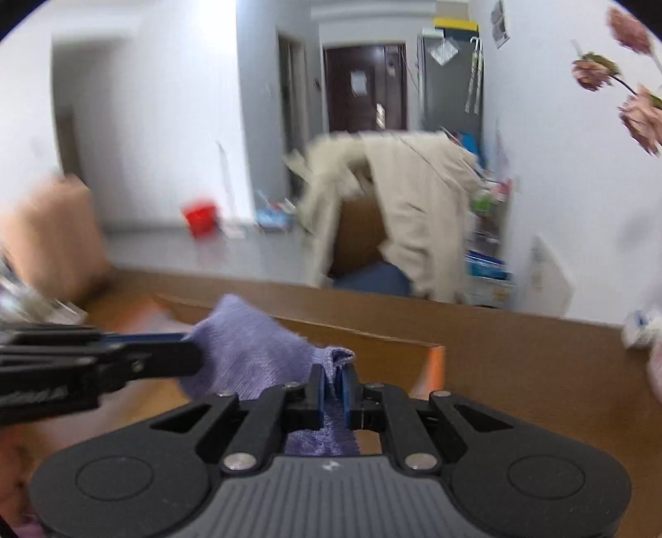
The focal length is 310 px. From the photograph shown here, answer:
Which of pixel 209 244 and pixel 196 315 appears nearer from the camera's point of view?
pixel 196 315

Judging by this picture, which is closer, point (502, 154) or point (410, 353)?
point (410, 353)

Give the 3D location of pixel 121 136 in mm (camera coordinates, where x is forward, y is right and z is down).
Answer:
(2487, -2393, -1825)

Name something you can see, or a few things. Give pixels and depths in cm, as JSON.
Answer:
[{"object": "brown wooden table", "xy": [538, 373], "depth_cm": 29.7}, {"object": "purple cloth", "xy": [253, 352], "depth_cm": 16.3}, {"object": "beige coat", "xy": [406, 207], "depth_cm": 82.6}]

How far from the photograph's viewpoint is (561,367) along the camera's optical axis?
29.7 cm

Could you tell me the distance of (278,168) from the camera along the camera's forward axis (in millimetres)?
2999

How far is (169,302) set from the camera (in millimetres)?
341

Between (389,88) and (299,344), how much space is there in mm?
4441

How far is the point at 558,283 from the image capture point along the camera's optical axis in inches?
32.07

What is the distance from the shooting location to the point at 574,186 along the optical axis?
0.69 meters

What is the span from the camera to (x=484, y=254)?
1678 millimetres

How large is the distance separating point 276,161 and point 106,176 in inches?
87.57

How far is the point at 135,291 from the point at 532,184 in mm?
1466

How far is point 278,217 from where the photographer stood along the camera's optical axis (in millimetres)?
2680

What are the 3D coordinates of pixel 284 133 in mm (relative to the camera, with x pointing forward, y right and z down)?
(2985, -542, -1802)

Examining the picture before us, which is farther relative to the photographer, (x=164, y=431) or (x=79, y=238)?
(x=79, y=238)

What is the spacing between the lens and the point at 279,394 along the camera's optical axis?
0.09m

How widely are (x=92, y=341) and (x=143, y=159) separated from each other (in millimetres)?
3453
